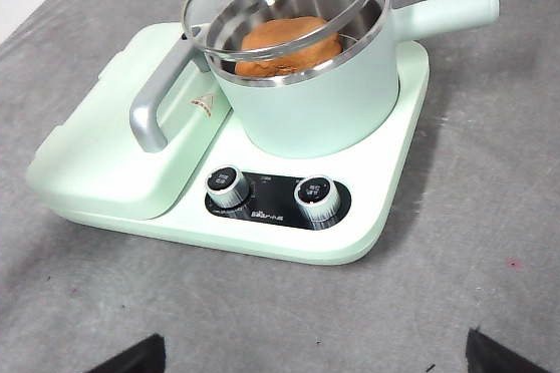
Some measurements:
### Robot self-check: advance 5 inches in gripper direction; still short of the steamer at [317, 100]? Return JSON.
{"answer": true}

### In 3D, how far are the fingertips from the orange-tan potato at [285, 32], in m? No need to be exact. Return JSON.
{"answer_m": 0.31}

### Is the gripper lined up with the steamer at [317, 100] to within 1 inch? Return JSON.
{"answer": false}

